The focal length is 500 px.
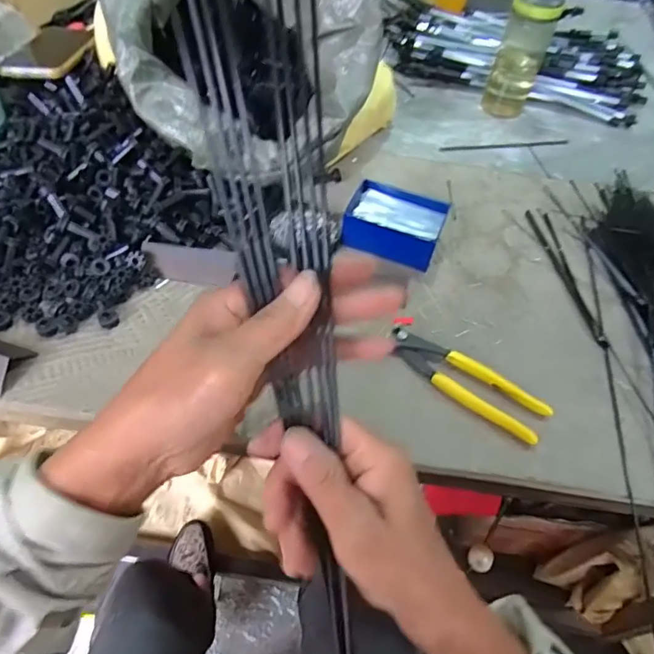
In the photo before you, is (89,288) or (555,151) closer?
(89,288)

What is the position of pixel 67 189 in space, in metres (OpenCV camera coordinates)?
(-0.287, -0.152, 0.555)

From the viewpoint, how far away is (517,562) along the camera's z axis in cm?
115.8

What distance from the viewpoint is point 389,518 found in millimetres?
228

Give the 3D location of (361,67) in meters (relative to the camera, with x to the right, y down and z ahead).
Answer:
(0.039, -0.297, 0.578)

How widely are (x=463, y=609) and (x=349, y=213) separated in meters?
0.433

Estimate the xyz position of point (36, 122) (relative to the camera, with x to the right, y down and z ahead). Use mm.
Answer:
(-351, -247, 608)

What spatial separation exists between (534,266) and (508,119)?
369 mm

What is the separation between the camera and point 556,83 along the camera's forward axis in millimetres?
864

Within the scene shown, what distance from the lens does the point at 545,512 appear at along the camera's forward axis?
101.4cm

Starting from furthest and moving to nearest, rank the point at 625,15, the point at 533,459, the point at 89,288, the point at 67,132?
the point at 625,15 > the point at 67,132 > the point at 89,288 > the point at 533,459

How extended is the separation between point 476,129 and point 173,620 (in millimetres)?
812

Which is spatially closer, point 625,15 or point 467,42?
point 467,42

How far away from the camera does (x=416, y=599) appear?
23.2cm

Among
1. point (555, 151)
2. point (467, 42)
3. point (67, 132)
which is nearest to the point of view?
point (67, 132)

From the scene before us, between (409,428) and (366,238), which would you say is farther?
(366,238)

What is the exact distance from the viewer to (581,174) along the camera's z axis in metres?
0.745

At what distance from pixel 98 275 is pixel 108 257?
2.7cm

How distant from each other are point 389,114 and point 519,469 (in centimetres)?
55.8

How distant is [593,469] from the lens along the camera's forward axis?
43.4 cm

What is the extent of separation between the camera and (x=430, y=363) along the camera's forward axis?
1.589 feet

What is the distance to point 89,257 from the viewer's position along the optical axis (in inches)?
20.74

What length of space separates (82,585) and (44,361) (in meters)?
0.298
